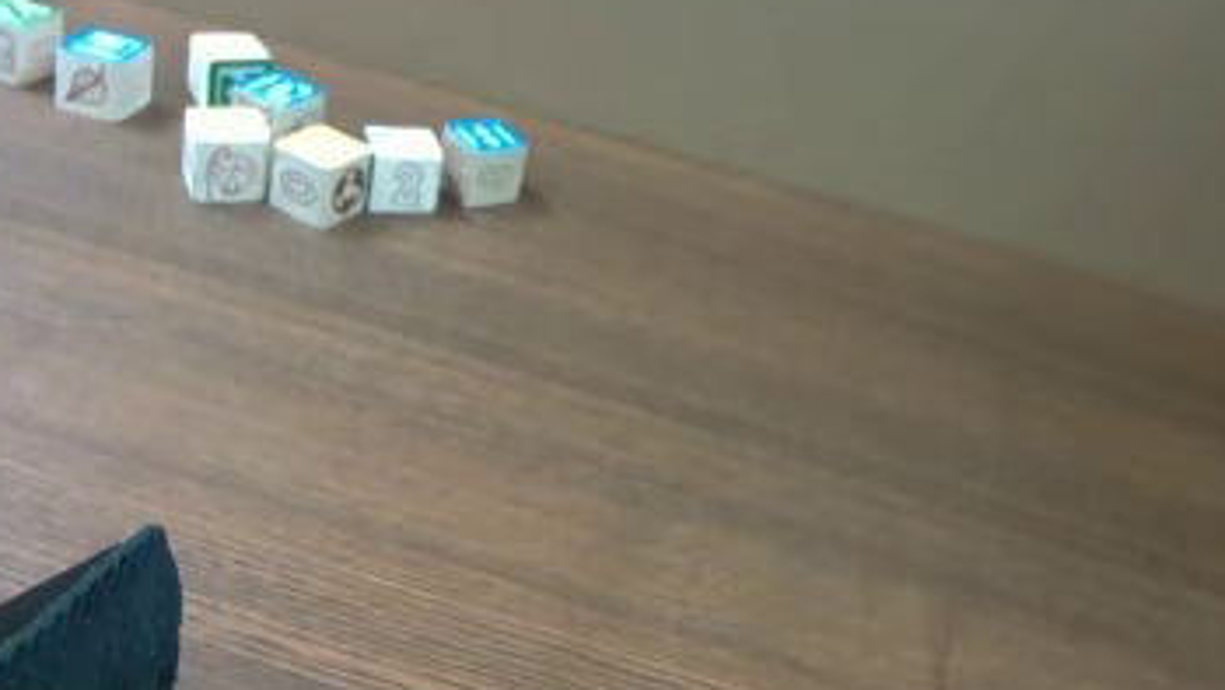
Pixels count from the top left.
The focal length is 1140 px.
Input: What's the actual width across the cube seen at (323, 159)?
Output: approx. 0.037 m
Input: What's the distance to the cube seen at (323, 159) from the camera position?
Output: approx. 0.472 m
